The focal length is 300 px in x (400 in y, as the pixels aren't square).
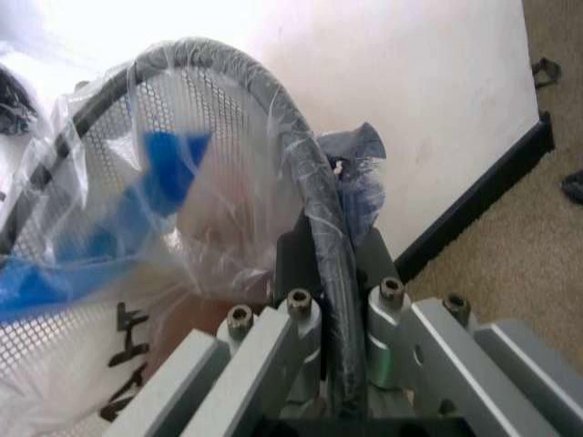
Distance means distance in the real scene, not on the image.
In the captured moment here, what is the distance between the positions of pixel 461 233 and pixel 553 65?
314 mm

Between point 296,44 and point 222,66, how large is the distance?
24.1cm

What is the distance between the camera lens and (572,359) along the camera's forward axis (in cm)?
34.5

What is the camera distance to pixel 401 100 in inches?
15.25

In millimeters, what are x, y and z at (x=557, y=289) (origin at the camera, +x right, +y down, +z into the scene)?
(357, 68, 384)

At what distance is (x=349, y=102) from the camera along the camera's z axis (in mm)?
373

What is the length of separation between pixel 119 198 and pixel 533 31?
804 mm

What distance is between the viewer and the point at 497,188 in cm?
47.6

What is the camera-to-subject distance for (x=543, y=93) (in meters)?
0.525

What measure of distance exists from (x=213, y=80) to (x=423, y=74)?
1.119ft

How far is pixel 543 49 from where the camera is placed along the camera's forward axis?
0.573m

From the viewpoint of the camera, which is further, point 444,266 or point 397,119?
point 444,266

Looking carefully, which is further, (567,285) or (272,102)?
(567,285)

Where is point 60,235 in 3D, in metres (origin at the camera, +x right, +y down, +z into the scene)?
(-0.136, 0.007, 0.174)

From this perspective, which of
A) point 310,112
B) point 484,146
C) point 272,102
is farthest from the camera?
point 484,146

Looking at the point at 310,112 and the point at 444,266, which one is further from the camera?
the point at 444,266

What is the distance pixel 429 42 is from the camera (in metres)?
0.366

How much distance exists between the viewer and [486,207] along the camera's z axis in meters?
0.485

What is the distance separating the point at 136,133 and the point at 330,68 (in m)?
0.253

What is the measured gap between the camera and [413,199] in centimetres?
45.4

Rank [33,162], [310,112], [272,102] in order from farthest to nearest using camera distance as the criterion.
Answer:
1. [310,112]
2. [33,162]
3. [272,102]

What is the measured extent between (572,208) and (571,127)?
0.414ft

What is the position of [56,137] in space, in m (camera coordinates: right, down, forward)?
(-0.125, -0.034, 0.157)
